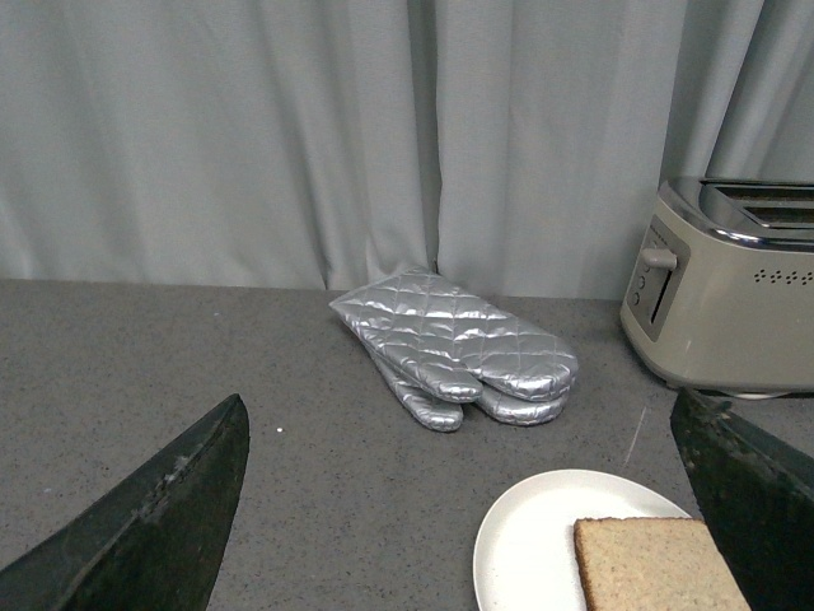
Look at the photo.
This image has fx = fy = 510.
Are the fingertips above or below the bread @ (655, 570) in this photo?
The fingertips appear above the bread @ (655, 570) in the photo.
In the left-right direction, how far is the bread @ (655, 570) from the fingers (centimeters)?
Roughly 16.6 cm right.
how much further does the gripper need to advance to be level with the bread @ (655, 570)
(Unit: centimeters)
13.7 cm forward.
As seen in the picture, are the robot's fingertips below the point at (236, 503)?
No.
